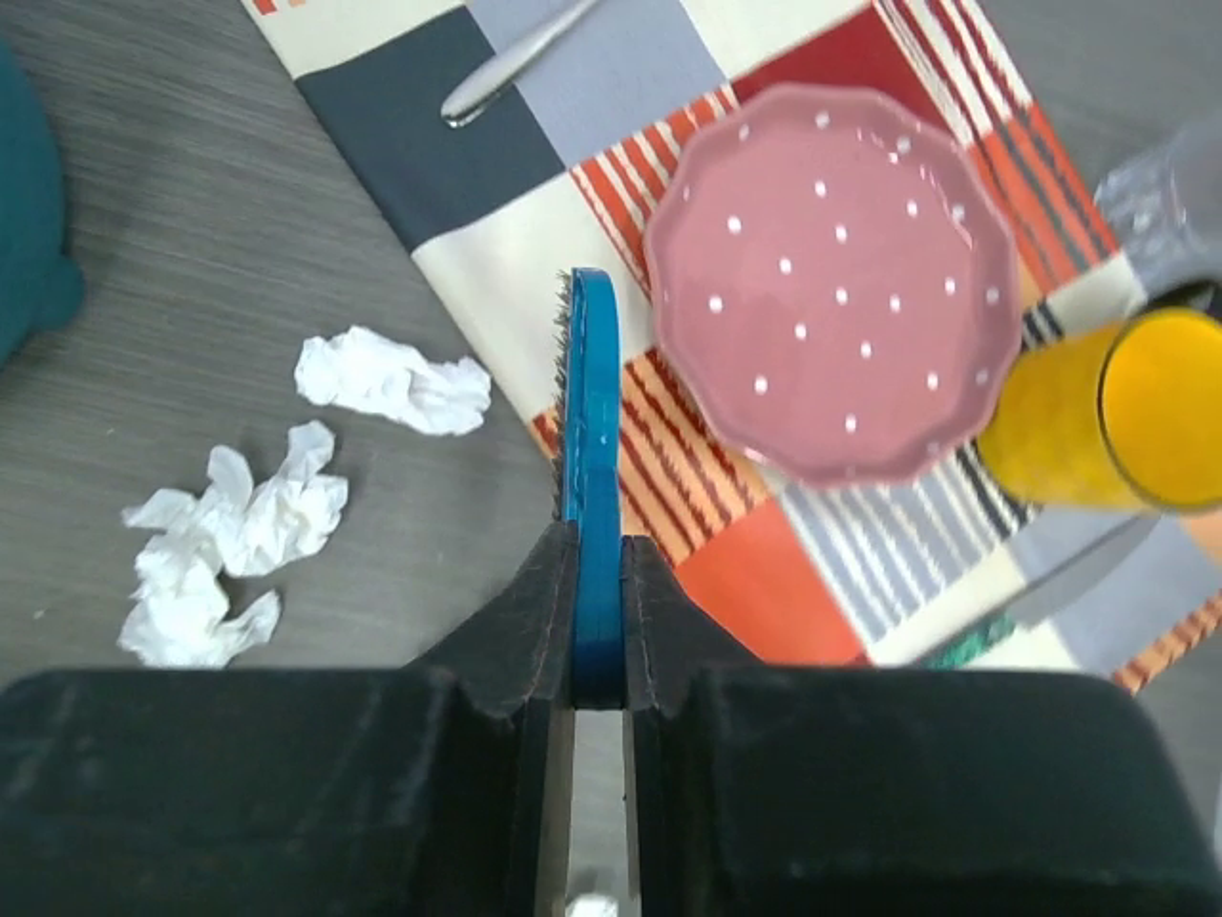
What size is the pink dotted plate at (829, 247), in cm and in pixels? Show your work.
Physical size ≈ 19.0 cm
Edges: (728, 116), (942, 455)
Size in the image = √((942 - 728)² + (455 - 116)²) = 401 px
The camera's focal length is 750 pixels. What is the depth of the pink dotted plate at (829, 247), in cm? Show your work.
Distance from the camera = focal length · physical size / size in the image = 750 · 19.0 / 401 = 35.5 cm
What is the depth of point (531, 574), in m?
0.116
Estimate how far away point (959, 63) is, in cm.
39.0
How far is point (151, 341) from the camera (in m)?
0.313
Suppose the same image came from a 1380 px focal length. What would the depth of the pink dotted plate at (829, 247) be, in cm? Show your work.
Distance from the camera = focal length · physical size / size in the image = 1380 · 19.0 / 401 = 65.4 cm
